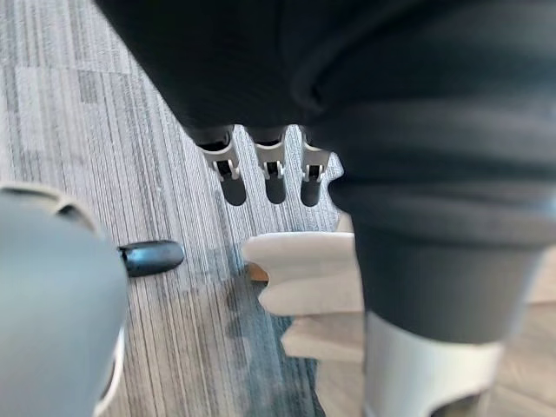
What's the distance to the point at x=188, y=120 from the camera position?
Depth: 89 mm.
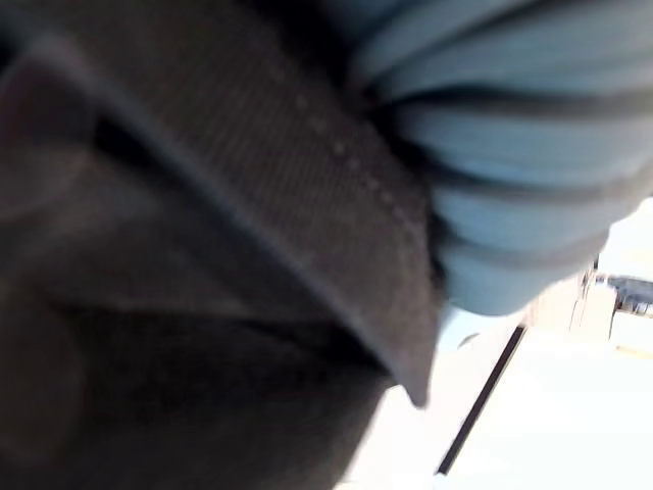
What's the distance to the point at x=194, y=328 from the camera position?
Depth: 43 mm.
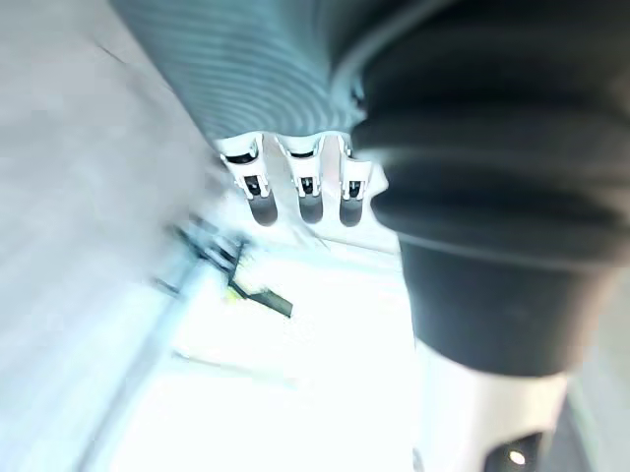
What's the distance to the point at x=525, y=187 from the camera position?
Depth: 54 mm.
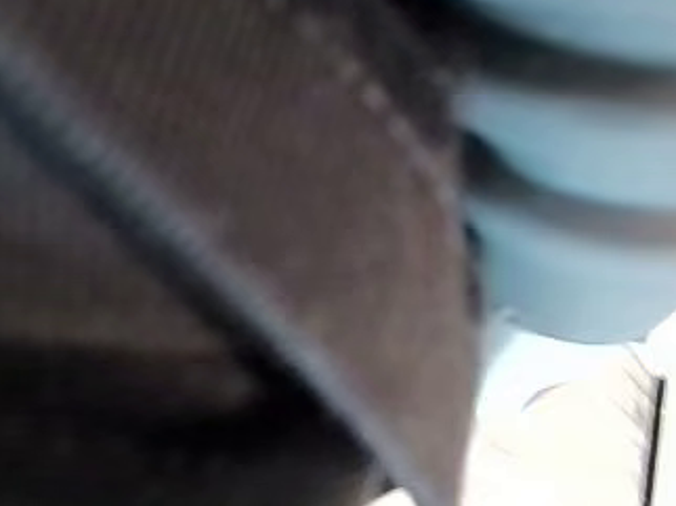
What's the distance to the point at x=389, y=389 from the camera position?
Depth: 71 mm.
